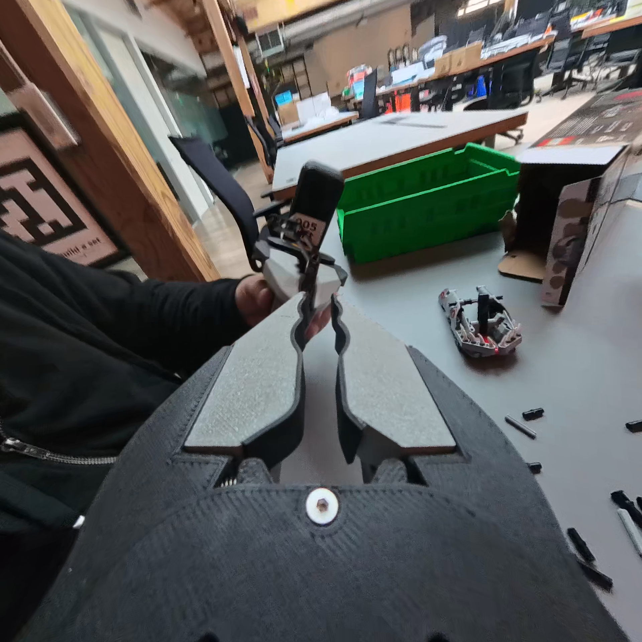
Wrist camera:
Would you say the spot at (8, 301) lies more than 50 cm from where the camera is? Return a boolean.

False

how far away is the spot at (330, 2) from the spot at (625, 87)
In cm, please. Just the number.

490.9

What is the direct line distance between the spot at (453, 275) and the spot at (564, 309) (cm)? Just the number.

13.9

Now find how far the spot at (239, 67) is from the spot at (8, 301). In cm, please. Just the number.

544.1

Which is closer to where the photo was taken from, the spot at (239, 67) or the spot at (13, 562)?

spot at (13, 562)

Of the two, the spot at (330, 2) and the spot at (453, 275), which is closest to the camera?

spot at (453, 275)

